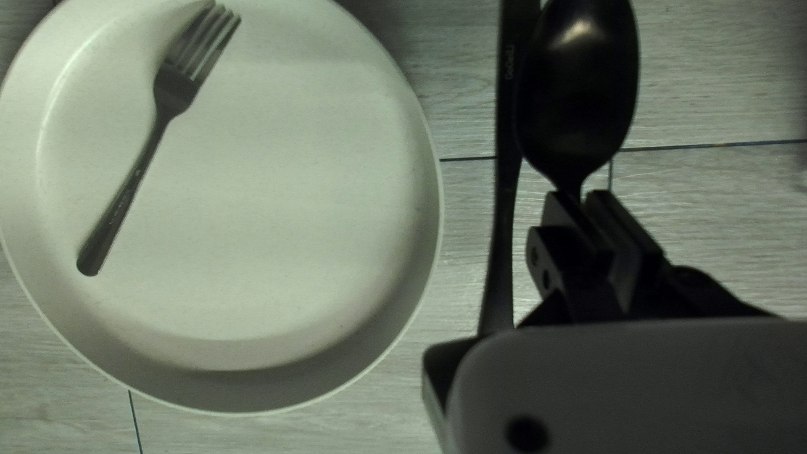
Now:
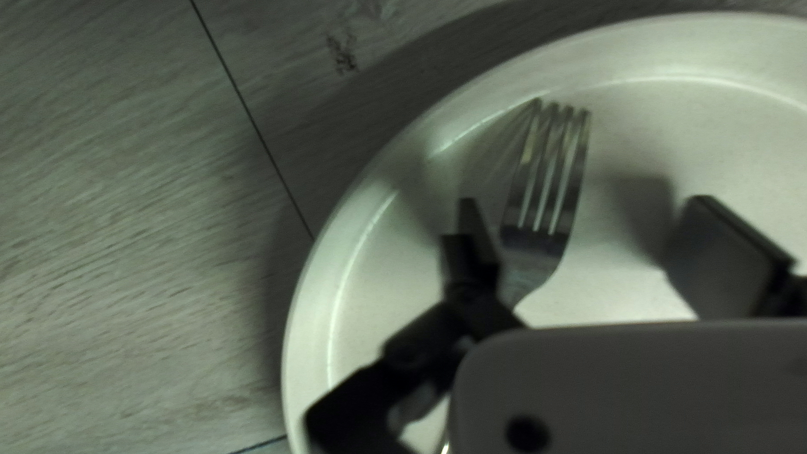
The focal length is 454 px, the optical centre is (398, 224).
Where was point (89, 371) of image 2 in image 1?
out of view
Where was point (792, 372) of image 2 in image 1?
on the gripper
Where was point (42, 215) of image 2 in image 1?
out of view
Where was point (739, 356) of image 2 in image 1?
on the gripper
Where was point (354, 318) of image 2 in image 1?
[69, 103]
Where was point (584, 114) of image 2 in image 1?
[238, 20]
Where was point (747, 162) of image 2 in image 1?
[323, 85]
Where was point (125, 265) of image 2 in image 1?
out of view
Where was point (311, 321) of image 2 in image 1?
[29, 84]
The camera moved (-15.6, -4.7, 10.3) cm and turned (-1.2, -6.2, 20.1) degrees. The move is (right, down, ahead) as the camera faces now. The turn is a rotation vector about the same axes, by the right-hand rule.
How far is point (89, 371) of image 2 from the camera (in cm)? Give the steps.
Match in image 1: out of view, so can't triangulate
Depth by eye ≈ 19.6 cm
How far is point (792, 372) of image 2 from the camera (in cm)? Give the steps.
Match in image 1: it moves with the camera, so can't triangulate
Depth by eye ≈ 7.5 cm
